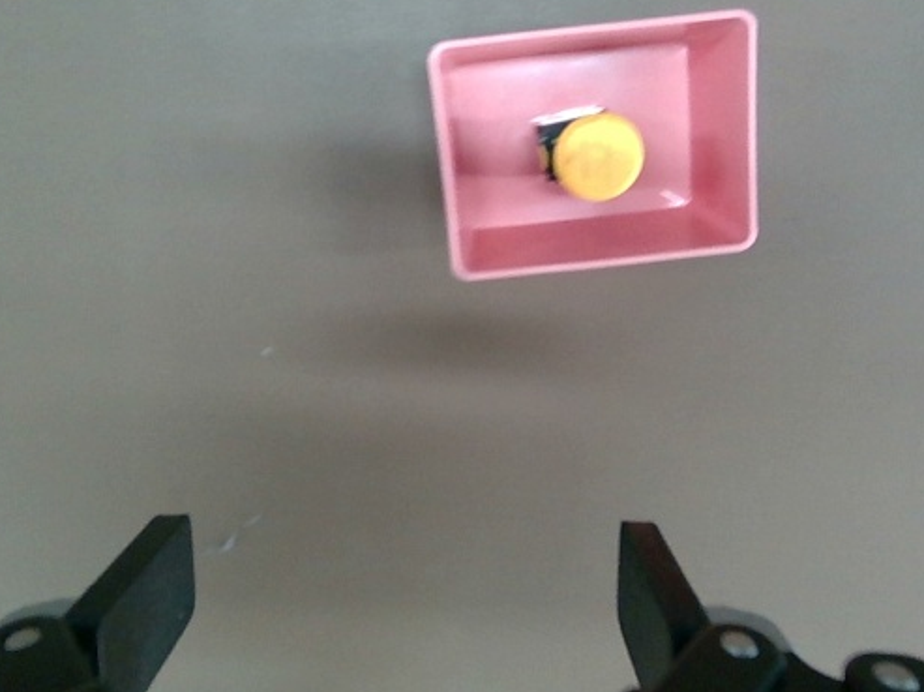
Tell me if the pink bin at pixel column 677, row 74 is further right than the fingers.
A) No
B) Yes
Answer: B
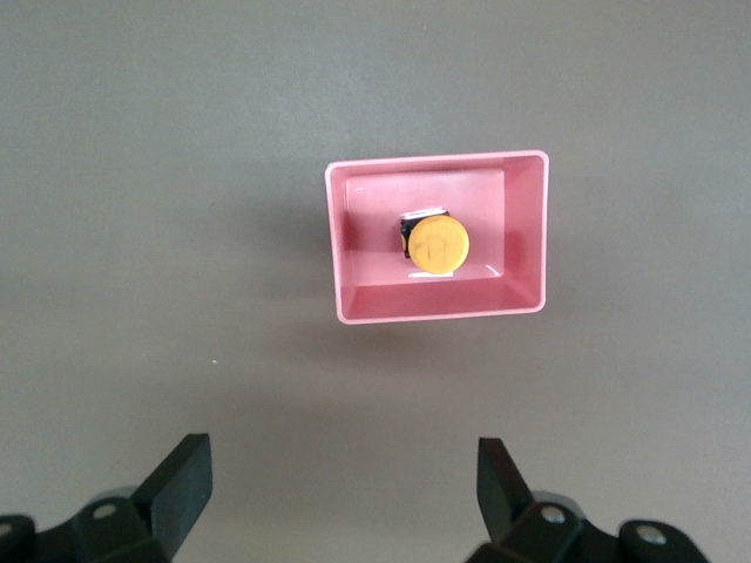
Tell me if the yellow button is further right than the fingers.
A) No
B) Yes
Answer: B
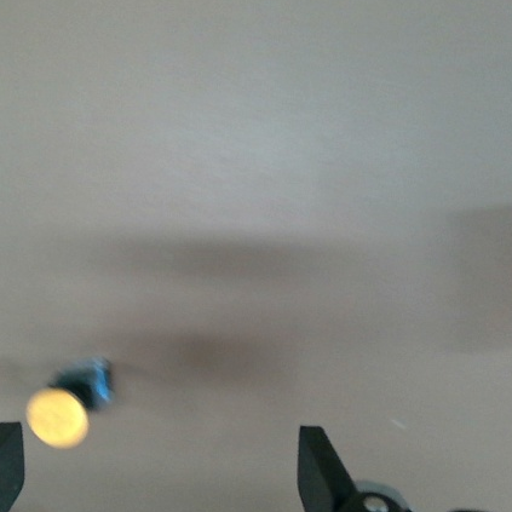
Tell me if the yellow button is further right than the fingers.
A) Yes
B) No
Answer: B
